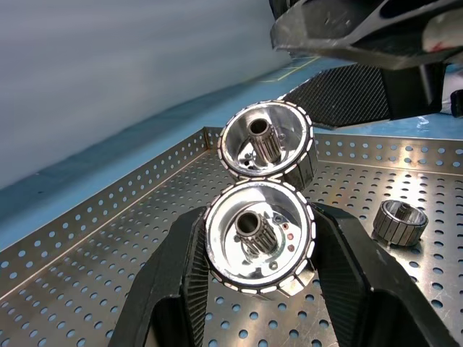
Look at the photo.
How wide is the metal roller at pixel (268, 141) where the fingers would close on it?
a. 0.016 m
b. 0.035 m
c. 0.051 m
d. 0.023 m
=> b.
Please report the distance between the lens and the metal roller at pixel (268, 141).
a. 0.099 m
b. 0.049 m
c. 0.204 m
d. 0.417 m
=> a.
